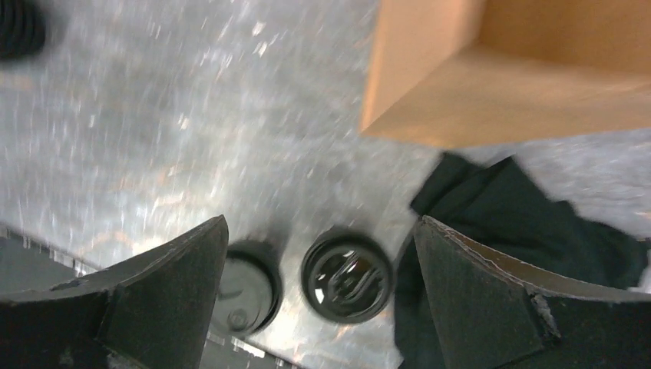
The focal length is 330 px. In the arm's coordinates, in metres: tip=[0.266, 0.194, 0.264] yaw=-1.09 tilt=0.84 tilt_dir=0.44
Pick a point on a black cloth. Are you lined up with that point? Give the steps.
Black cloth: pixel (489, 203)
Spot straight below the gripper: (314, 188)
Error right in the picture ≈ 0.202 m
Error up in the picture ≈ -0.015 m
Picture right, in the arm's axes = (cos(yaw), sin(yaw)) = (cos(-1.09), sin(-1.09)) = (0.462, -0.887)
Picture up, in the arm's axes = (-sin(yaw), cos(yaw)) = (0.887, 0.462)
Move = error right × picture right + error up × picture up = 0.202 × (0.462, -0.887) + (-0.015) × (0.887, 0.462) = (0.080, -0.186) m
Goal = tip + move = (0.266, 0.194) + (0.080, -0.186) = (0.346, 0.008) m
Length of the move = √(0.080² + (-0.186)²) = 0.202 m
Lined up (within 0.02 m)? 0.202 ≥ 0.02, so no
